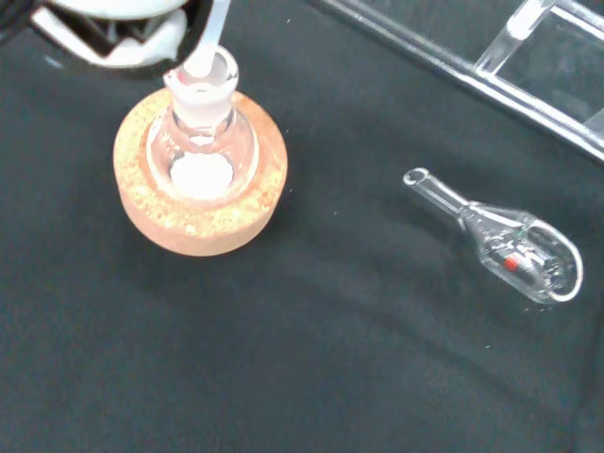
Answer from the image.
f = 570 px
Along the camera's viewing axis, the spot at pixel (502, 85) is 0.355 meters out.
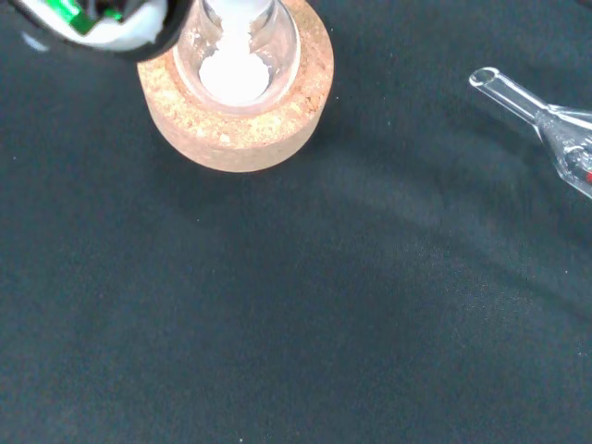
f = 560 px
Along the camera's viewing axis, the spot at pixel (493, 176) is 0.261 meters out.
